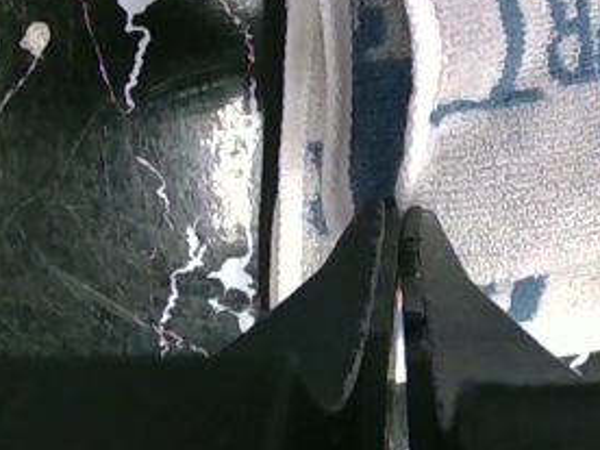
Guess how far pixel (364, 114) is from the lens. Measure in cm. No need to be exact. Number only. 16
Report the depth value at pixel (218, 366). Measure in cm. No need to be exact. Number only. 4
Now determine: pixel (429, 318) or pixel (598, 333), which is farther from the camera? pixel (598, 333)
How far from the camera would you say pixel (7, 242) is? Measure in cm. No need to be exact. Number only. 19
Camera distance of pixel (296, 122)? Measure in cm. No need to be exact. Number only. 19
